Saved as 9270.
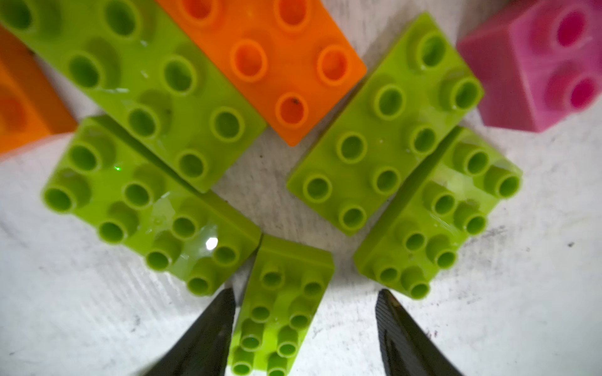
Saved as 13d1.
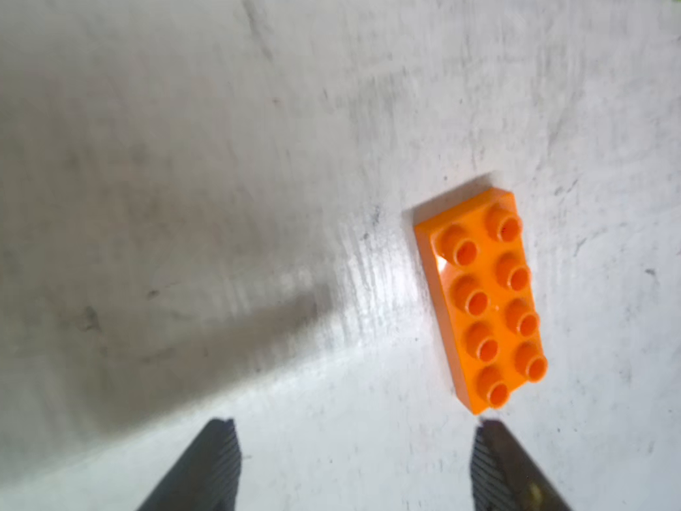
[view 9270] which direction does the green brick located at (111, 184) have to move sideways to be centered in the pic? Right
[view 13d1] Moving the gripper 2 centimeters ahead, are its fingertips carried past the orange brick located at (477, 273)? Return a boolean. False
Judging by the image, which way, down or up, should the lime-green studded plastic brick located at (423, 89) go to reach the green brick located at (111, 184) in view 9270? Down
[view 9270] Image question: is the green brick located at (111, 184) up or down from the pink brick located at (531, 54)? Down
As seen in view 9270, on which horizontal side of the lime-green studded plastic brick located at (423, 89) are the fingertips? Left
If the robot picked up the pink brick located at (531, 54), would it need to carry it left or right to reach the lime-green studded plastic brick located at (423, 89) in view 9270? Left
